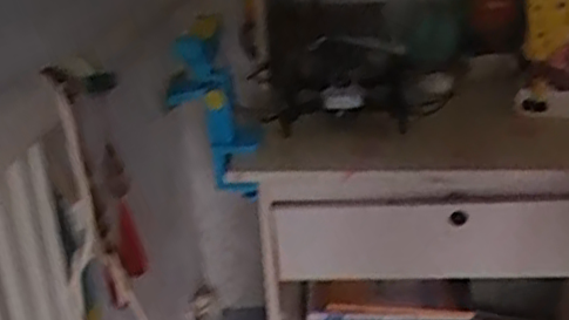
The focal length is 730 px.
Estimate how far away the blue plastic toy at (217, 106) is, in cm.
103.8
